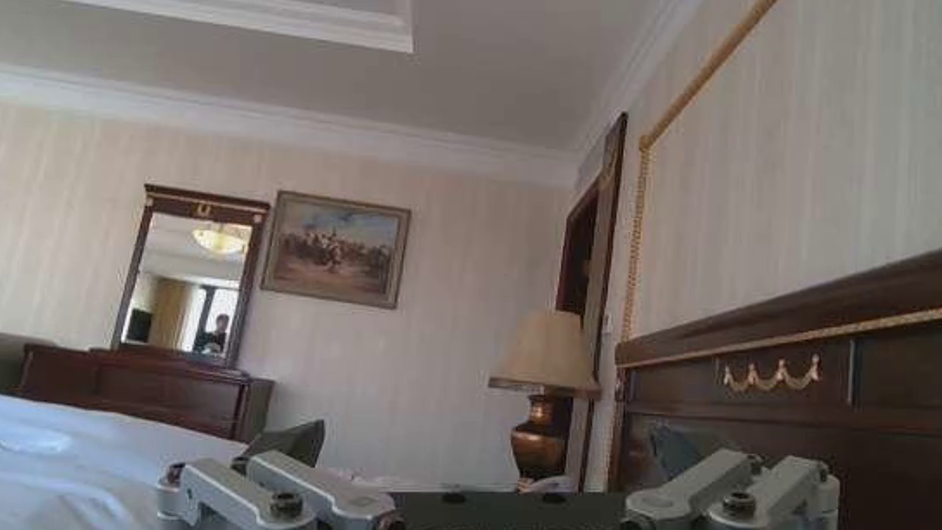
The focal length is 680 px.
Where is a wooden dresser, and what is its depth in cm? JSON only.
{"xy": [222, 402], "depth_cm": 343.7}
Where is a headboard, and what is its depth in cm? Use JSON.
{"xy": [906, 343], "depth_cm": 90.4}
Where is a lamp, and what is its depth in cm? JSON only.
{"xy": [544, 364], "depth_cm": 256.6}
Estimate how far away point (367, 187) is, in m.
4.15
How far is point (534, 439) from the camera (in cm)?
258.7
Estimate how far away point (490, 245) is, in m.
4.12
